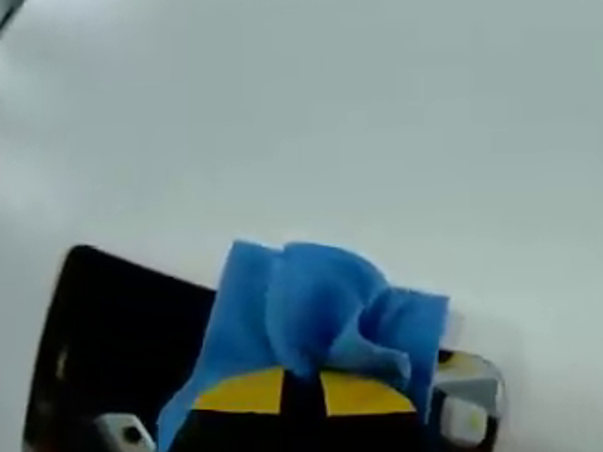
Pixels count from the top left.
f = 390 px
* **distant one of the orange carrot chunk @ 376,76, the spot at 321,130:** no orange carrot chunk in view
* **nearer of the spot at 248,349 and the spot at 332,196:** the spot at 248,349
* **pixel of the cloth:** 308,309
